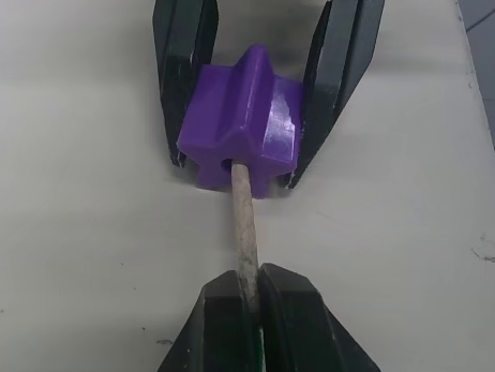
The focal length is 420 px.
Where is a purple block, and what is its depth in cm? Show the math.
Location: (240, 122)
Edge pixels: (188, 108), (301, 129)
Apparent size = √((301 − 188)² + (129 − 108)²) = 115 px
Physical size ≈ 3.2 cm
Depth = focal length × physical size ÷ apparent size = 420 × 3.2 ÷ 115 = 11.7 cm
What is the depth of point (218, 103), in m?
0.12
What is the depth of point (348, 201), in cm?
13.3
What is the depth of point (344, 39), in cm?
10.9
